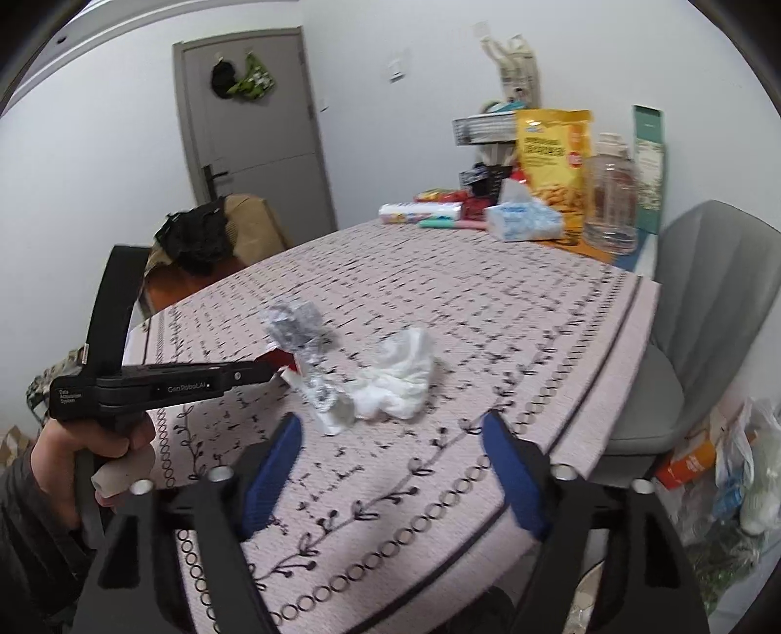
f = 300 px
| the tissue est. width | 48 millimetres |
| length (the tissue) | 77 millimetres |
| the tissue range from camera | 210 millimetres |
